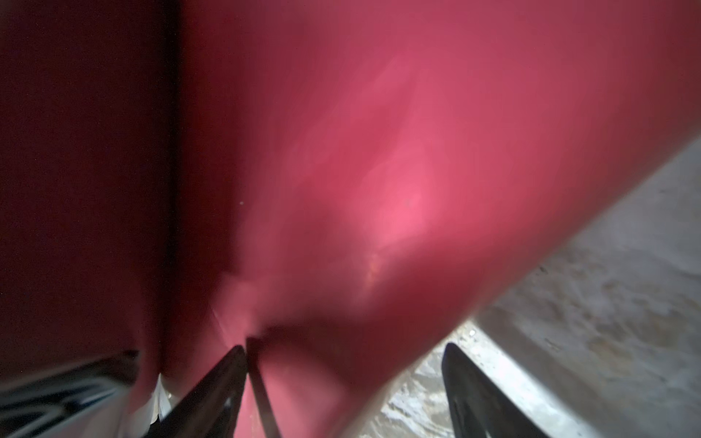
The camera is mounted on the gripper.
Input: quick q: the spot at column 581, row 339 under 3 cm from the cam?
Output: No
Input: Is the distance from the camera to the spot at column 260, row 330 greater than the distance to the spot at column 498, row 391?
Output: Yes
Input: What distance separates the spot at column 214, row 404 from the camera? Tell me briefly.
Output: 7.1 cm.
